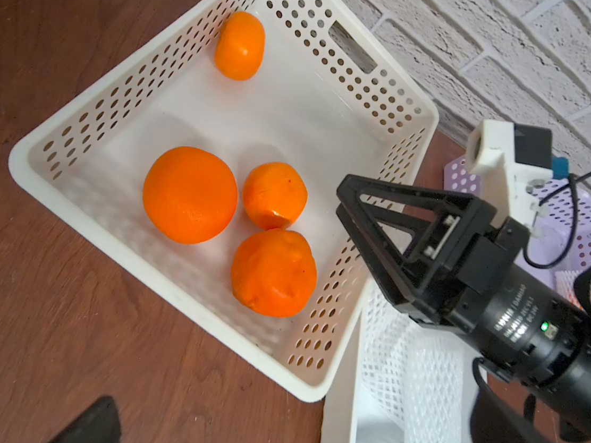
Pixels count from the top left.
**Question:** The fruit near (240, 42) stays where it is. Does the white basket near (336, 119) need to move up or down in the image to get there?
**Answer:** up

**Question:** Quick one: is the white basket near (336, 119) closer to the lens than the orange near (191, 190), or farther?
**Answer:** farther

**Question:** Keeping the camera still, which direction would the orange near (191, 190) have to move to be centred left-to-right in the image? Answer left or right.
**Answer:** right

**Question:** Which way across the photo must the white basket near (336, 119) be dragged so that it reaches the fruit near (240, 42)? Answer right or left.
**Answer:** left

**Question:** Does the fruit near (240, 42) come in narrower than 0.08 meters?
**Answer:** Yes.

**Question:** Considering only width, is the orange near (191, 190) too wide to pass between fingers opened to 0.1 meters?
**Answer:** No.

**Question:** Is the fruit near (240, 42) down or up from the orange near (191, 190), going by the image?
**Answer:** up

